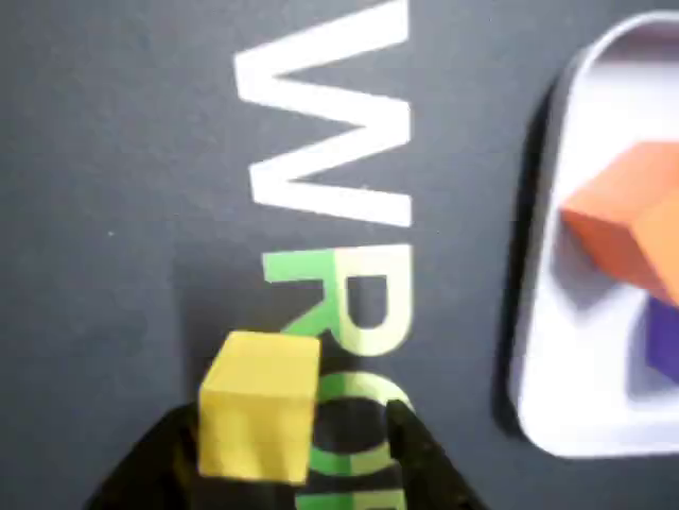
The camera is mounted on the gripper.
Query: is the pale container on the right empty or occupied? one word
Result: Occupied
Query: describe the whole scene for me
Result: A yellow block is at the dark gripper fingers, above a dark surface printed with large white, green and pale yellow letters. On the right is a whitish tray holding an orange block and a purple one, partly cut off by the frame.
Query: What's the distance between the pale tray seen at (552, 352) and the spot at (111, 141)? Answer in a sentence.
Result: The spot at (111, 141) lies at a distance from the pale tray seen at (552, 352) of about 12.4 centimetres.
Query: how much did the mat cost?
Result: Can't tell the mat's price from a photo.
